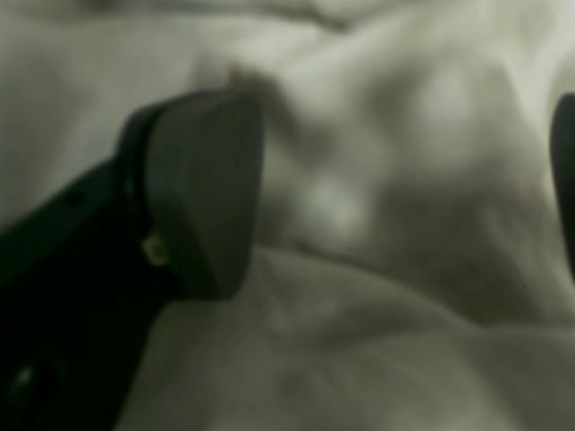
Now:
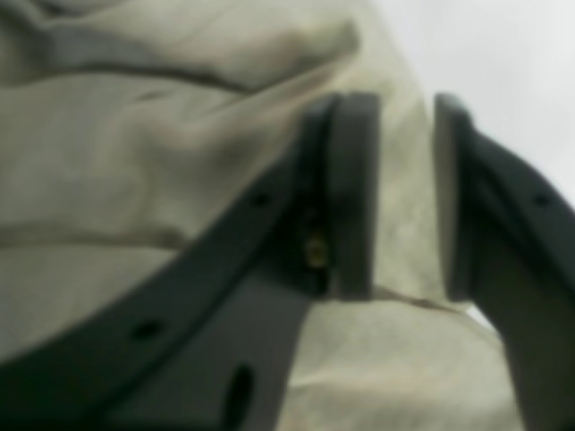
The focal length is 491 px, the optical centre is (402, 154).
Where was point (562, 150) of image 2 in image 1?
out of view
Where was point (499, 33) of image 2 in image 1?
out of view
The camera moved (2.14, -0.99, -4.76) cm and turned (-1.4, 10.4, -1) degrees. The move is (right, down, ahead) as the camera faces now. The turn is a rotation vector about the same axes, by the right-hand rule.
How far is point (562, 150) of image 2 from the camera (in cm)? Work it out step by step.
Match in image 1: out of view, so can't triangulate
Depth by eye: about 21.9 cm
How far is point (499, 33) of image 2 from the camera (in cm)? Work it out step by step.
Match in image 1: out of view, so can't triangulate
Depth by eye: about 21.7 cm
